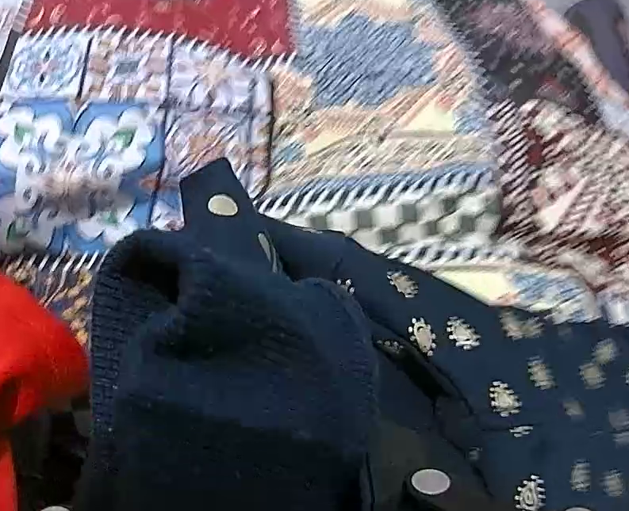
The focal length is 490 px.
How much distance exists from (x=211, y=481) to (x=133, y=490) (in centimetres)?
1.3

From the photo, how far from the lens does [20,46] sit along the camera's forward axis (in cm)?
29.8

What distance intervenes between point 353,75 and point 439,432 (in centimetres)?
31.6

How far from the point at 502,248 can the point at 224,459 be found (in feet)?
0.863

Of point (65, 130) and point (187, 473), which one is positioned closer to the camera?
point (187, 473)

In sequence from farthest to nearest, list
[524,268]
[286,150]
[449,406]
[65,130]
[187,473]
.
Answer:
[286,150] → [65,130] → [524,268] → [449,406] → [187,473]

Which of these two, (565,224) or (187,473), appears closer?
(187,473)

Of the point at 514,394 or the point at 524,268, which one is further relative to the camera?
the point at 524,268

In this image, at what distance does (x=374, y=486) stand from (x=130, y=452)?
0.134 ft

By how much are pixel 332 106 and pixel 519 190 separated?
158 millimetres

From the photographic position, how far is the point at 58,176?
283mm

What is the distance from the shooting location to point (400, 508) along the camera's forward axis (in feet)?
0.236

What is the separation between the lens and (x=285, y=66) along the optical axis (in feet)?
1.279

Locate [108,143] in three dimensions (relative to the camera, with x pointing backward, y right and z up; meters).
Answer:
(-0.305, -0.140, 0.077)

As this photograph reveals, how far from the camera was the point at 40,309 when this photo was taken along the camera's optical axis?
17.9cm

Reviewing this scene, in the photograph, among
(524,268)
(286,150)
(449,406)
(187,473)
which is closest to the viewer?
(187,473)

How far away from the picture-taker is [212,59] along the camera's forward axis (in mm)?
359

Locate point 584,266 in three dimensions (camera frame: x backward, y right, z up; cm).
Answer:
(-30.3, 18.8, -0.7)

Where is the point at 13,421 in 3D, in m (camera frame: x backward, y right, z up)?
(-0.130, -0.098, -0.054)

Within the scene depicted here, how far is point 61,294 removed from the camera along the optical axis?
0.289 meters

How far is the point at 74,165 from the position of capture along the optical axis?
0.291 meters

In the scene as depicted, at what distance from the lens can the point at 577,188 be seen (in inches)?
12.98

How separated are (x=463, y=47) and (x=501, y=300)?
0.257m
